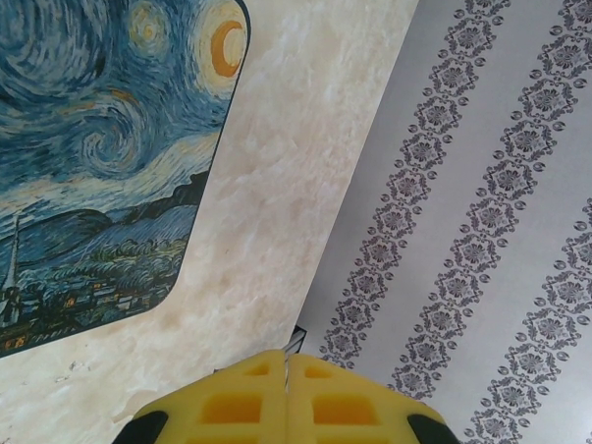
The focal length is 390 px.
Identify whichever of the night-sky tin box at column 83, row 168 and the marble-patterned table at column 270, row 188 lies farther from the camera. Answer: The marble-patterned table.
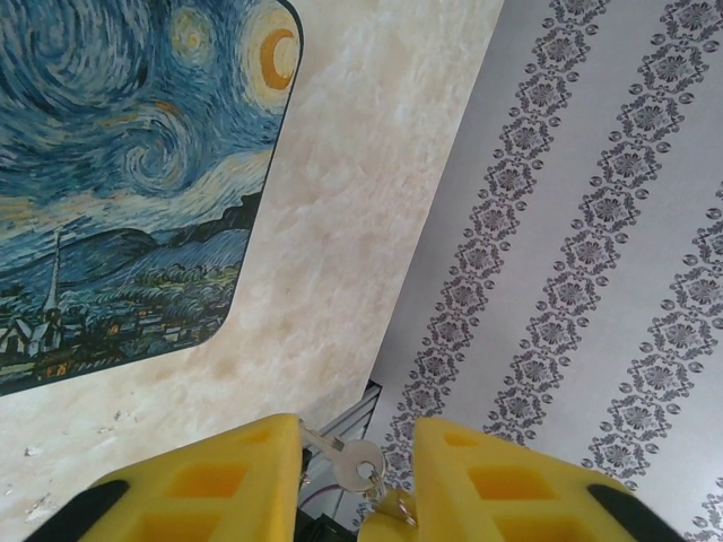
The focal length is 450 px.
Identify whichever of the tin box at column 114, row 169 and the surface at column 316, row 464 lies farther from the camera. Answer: The surface at column 316, row 464.
